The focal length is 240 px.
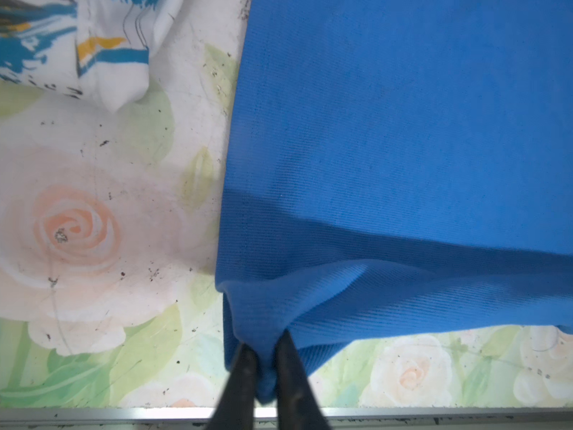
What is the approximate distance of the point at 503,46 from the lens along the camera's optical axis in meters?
0.193

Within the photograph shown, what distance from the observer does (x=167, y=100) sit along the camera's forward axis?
13.3 cm

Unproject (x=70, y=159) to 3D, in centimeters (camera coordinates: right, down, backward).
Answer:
(-11.8, -2.8, -12.1)

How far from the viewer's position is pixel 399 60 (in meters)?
0.166

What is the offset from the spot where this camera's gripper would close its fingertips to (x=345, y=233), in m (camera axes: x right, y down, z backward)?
(0.046, -0.037, -0.068)

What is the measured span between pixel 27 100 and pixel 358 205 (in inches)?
7.64

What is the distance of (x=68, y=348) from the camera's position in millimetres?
132

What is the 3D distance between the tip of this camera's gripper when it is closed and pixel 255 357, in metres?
0.017

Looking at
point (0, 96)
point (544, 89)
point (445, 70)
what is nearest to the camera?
point (0, 96)

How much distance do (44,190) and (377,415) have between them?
282mm

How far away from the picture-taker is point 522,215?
0.699 ft

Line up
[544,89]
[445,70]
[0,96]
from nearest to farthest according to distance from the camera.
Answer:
[0,96] → [445,70] → [544,89]

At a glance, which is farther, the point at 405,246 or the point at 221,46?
the point at 405,246

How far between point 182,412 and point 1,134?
7.64 inches

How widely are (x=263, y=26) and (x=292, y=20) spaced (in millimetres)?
18

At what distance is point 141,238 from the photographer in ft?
0.451

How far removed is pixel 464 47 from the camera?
0.596 ft

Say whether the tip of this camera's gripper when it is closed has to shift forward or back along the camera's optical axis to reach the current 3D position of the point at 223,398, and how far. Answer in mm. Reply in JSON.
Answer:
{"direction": "back", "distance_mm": 32}

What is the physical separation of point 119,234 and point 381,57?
195 millimetres

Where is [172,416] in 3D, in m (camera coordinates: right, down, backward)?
(-0.082, 0.134, -0.170)

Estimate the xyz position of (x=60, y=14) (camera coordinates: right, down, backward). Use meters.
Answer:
(-0.086, -0.072, -0.083)

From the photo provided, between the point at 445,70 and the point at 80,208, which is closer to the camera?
the point at 80,208

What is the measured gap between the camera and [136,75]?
0.103 metres

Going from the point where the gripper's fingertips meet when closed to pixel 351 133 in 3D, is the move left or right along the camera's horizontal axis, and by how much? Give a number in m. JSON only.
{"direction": "right", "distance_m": 0.050}

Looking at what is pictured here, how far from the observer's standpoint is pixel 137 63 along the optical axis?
0.335 ft

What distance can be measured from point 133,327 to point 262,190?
4.37 inches

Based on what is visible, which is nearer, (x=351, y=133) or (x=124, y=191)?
(x=124, y=191)
